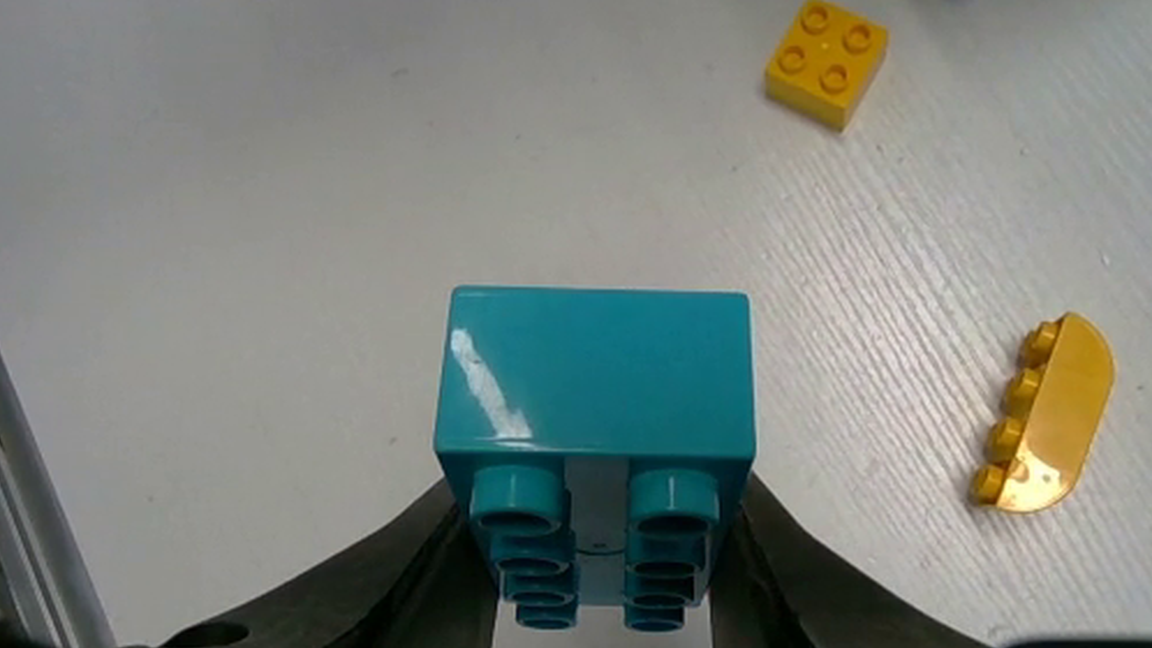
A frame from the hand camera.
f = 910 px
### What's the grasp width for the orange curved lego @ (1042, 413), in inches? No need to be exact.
About 1in.

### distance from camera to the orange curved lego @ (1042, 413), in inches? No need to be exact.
About 11in.

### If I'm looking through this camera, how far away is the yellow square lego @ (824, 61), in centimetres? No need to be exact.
About 31cm.

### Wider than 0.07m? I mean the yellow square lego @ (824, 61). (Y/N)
N.

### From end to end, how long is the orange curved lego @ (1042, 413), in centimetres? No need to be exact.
About 6cm.

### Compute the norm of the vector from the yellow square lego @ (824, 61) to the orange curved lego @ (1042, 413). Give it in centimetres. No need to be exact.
About 14cm.

